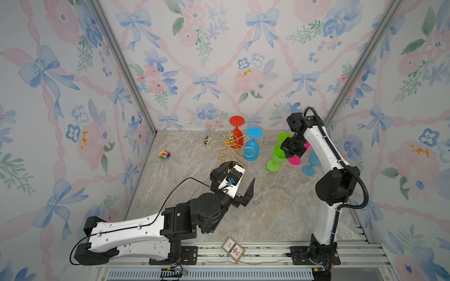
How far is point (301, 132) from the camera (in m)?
0.668
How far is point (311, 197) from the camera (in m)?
0.931
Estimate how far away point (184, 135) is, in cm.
121.1
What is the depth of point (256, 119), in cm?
120.1
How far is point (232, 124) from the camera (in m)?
0.850
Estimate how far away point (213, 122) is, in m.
1.208
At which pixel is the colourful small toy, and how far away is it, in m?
(164, 154), 1.086 m
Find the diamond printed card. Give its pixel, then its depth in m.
(230, 246), 0.769 m
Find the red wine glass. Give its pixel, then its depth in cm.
(236, 121), 85.4 cm
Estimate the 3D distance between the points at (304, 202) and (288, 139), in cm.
35.2
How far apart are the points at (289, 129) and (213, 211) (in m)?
1.052
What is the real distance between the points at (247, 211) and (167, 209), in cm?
52.5
